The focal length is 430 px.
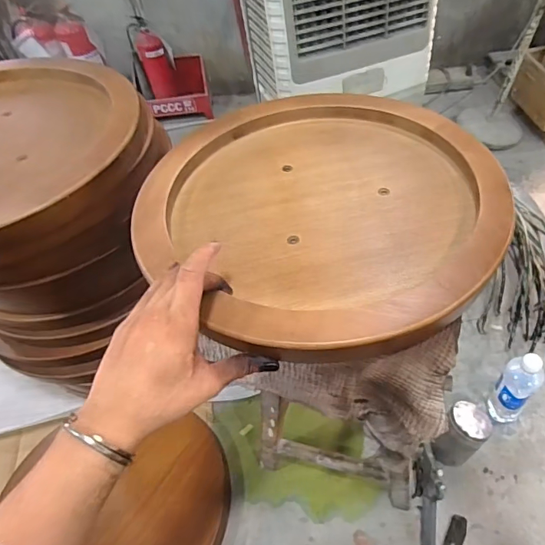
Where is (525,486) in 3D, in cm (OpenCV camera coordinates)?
(49.3, 41.6, 78.2)

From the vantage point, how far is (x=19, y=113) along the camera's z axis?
718mm

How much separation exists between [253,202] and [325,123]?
0.177 m

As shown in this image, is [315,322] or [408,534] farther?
[408,534]

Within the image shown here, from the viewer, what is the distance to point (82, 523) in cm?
31.4

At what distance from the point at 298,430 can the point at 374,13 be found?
1.661 m

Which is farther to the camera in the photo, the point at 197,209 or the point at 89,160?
the point at 89,160

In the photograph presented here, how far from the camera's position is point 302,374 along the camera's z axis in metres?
0.460

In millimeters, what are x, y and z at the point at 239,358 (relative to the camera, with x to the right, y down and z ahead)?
(-27, 76, 385)

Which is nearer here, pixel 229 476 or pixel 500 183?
pixel 500 183

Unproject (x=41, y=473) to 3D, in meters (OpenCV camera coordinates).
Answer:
(-0.157, 0.138, 0.320)

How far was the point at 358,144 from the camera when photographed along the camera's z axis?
56.9 cm

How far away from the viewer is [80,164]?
58.5cm

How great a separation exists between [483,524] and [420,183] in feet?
2.120

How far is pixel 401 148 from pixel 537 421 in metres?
0.681

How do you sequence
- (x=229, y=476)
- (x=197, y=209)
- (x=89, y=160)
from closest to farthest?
(x=197, y=209) → (x=89, y=160) → (x=229, y=476)

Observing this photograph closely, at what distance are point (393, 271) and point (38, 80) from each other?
2.248 ft

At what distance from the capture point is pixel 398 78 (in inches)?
77.17

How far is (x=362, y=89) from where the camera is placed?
191.7 cm

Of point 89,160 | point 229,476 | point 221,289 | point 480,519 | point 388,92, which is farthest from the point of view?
point 388,92

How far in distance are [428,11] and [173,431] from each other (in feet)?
6.259

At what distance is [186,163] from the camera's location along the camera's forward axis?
0.576 m

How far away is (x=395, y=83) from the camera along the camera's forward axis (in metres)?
1.967
